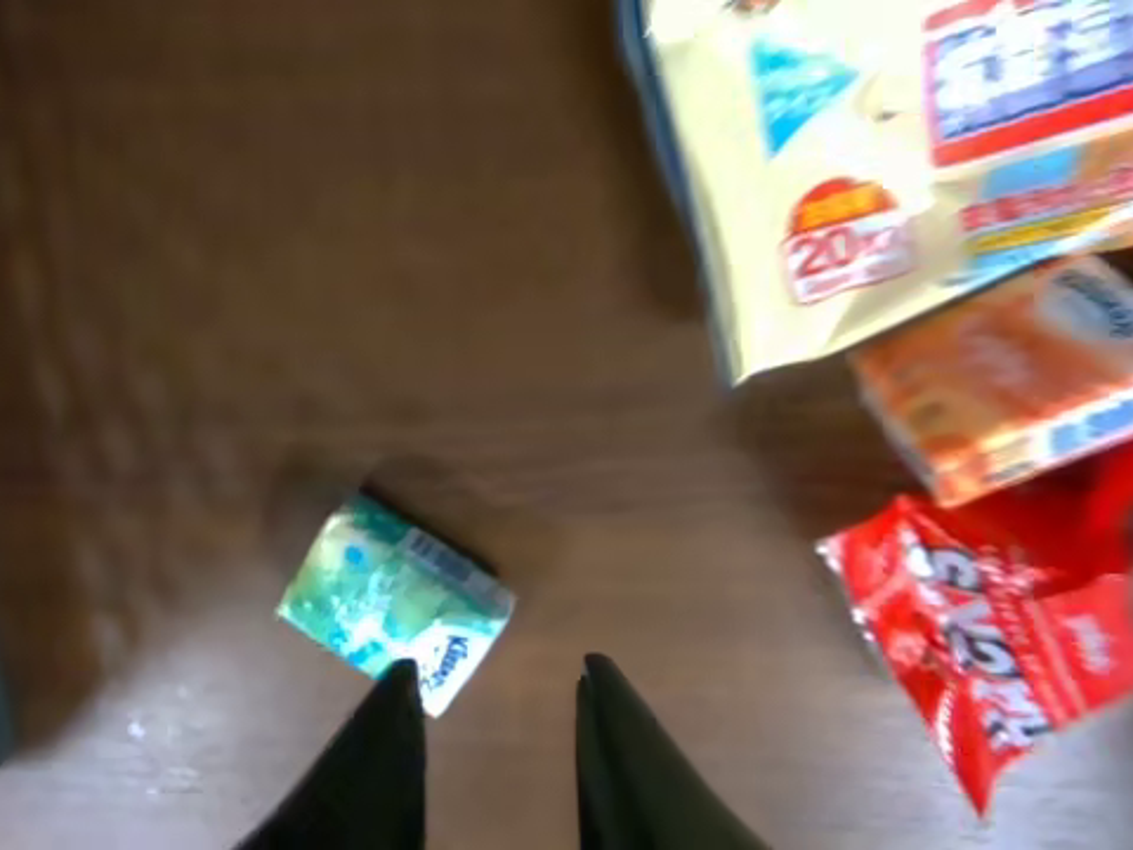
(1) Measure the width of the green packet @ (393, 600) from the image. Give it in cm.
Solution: ~7 cm
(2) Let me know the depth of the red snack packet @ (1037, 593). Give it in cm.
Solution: ~22 cm
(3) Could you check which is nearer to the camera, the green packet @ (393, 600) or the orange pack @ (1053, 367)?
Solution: The orange pack
